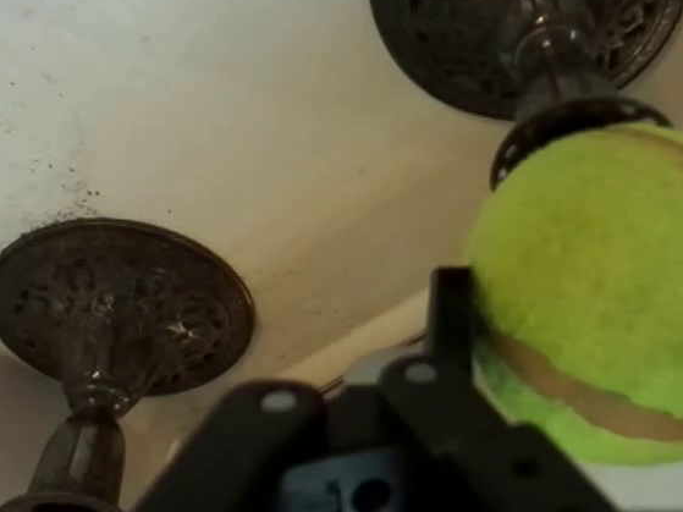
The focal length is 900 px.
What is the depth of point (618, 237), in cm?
15.1
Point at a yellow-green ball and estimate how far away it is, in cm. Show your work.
Position in the image: (638, 323)
Endpoints: (621, 125), (652, 464)
Size in pixels = √((652 - 621)² + (464 - 125)²) = 340 px
Actual size ≈ 6.0 cm
Depth = focal length · actual size / size in pixels = 900 · 6.0 / 340 = 15.9 cm
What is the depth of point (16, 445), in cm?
32.8
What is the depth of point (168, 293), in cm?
31.4
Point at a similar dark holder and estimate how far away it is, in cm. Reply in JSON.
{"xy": [115, 312], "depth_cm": 31.0}
